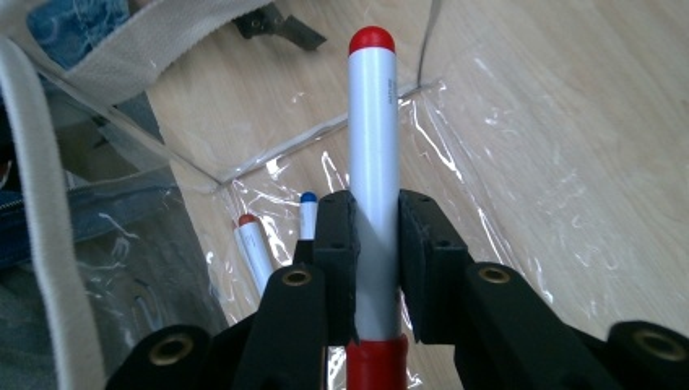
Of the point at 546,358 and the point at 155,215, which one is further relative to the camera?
the point at 155,215

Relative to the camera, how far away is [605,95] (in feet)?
0.98

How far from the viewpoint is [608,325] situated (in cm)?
25.9

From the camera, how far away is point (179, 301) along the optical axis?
1.044 ft

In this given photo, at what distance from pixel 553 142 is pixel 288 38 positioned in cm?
24.5

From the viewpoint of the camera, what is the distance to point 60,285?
94 mm

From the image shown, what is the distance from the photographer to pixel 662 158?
281mm

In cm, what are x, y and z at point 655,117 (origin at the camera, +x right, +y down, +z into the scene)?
(25.7, -6.4, 28.9)

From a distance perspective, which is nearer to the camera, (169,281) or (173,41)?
(173,41)

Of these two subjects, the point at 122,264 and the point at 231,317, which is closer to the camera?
the point at 231,317

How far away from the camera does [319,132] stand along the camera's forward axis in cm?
31.3

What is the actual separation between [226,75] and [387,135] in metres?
0.28

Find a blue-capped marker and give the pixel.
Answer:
(307, 213)

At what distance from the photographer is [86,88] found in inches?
5.86

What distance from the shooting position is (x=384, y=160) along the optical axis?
4.32 inches

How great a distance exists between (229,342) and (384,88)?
0.10 m

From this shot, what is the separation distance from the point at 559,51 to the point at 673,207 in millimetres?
156

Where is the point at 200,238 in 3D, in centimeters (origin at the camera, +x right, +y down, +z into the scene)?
(-12.3, 3.7, 30.2)
